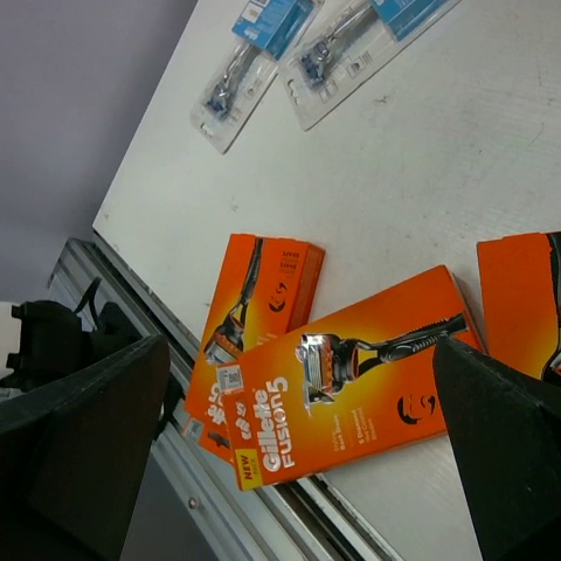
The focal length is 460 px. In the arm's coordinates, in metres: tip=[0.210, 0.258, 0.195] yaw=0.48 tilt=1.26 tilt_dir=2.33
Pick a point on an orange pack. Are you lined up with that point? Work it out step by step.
Orange pack: pixel (341, 390)
Where the gripper would land if it went straight down: (490, 376)
Offset right in the image: about -0.089 m
Offset up in the image: about -0.008 m
Image right, in the arm's axes = (cos(yaw), sin(yaw)) = (cos(0.48), sin(0.48)) = (0.887, 0.462)
Image up, in the arm's axes = (-sin(yaw), cos(yaw)) = (-0.462, 0.887)
Move = offset right * image right + offset up * image up = -0.089 * (0.887, 0.462) + (-0.008) * (-0.462, 0.887) = (-0.075, -0.048) m
New position = tip + move = (0.210, 0.258) + (-0.075, -0.048) = (0.135, 0.210) m
Length of the move = sqrt((-0.075)^2 + (-0.048)^2) = 0.089 m
Lined up (within 0.02 m)? 0.089 >= 0.02, so no
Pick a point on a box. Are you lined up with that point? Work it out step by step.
Box: pixel (269, 277)
Where the gripper would land if it went straight down: (490, 376)
Offset right in the image: about -0.171 m
Offset up in the image: about 0.091 m
Image right, in the arm's axes = (cos(yaw), sin(yaw)) = (cos(0.48), sin(0.48)) = (0.887, 0.462)
Image up, in the arm's axes = (-sin(yaw), cos(yaw)) = (-0.462, 0.887)
Move = offset right * image right + offset up * image up = -0.171 * (0.887, 0.462) + 0.091 * (-0.462, 0.887) = (-0.194, 0.002) m
New position = tip + move = (0.210, 0.258) + (-0.194, 0.002) = (0.016, 0.260) m
Length of the move = sqrt((-0.194)^2 + 0.002^2) = 0.194 m
Lined up (within 0.02 m)? 0.194 >= 0.02, so no
